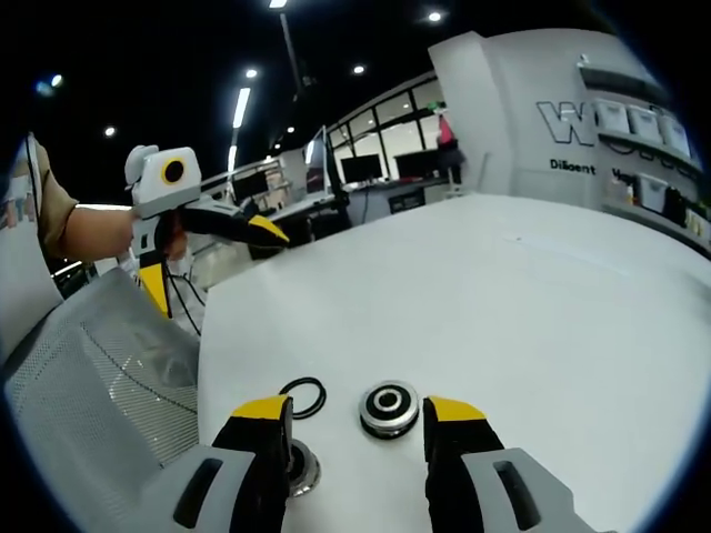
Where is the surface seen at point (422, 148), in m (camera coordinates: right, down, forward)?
(0.949, -1.980, 2.960)

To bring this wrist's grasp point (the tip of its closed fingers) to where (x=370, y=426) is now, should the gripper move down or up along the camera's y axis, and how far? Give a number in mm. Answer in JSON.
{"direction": "down", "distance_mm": 37}

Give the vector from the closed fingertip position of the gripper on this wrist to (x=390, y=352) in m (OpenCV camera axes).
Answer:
(0.027, 0.006, 0.093)

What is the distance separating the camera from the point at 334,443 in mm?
140

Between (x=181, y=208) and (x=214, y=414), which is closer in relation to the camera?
(x=214, y=414)

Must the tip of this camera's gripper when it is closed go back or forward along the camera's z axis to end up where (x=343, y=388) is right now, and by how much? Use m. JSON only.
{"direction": "forward", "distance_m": 0.064}

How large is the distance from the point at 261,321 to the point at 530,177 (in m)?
1.209

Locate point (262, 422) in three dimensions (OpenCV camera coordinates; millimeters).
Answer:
(-38, 55, 75)

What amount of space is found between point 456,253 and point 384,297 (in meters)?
0.176

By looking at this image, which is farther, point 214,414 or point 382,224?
point 382,224

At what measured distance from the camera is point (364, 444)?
0.136 meters

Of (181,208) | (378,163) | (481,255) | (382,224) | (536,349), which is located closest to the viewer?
(536,349)

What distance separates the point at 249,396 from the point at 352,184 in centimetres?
249.8

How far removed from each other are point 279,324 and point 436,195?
7.277 feet

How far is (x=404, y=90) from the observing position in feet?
8.324

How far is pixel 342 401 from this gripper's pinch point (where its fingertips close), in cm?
6.5

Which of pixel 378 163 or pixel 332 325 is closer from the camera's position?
pixel 332 325

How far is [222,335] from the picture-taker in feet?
1.004

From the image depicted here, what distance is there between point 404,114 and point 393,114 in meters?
0.223

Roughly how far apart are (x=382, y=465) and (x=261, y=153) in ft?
17.529

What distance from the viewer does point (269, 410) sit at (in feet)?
0.275

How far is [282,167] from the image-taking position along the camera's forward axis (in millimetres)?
4169

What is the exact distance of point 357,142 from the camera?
3.989 meters

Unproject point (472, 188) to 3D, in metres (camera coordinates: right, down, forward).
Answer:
(1.146, -0.945, 2.016)

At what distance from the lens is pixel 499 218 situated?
22.07 inches

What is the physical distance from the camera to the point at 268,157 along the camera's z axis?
4304mm

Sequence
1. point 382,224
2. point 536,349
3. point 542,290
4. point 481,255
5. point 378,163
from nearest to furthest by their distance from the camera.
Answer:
point 536,349
point 542,290
point 481,255
point 382,224
point 378,163
